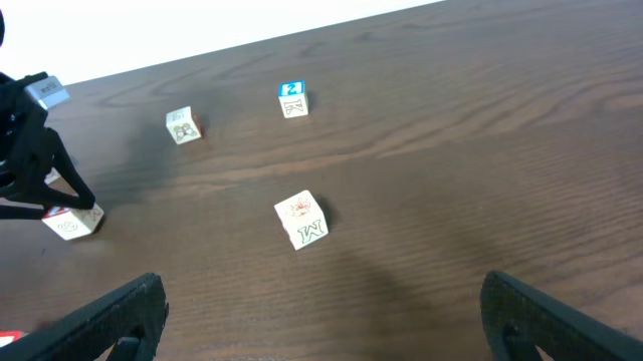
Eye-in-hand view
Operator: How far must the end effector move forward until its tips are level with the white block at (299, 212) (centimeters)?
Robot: Around 15.0 cm forward.
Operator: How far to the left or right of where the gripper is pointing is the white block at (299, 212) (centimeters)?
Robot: It's 1.6 cm left.
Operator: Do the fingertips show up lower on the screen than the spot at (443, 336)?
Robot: No.
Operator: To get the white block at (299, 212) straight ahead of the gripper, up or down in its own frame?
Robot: It's down in the gripper's frame.
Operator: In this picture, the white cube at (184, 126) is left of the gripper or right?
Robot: For the white cube at (184, 126), it's left.
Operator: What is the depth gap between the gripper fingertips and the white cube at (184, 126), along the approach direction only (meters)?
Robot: 0.295 m forward.
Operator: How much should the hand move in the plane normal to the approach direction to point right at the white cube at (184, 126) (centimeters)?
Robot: The gripper should go 15.7 cm left and 3.0 cm down.
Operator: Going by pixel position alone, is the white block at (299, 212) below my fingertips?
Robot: No.
